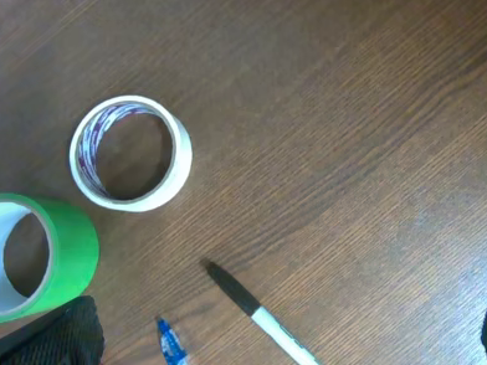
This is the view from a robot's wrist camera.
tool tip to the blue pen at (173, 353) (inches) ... 10
